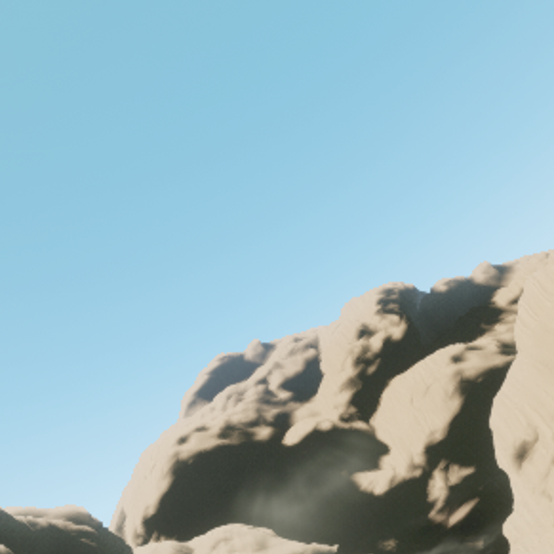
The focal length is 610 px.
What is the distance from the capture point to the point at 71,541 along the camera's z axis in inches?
2309

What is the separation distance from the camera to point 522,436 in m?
76.3

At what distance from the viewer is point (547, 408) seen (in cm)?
7313

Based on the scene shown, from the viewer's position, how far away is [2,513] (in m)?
56.5

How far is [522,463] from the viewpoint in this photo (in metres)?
77.5
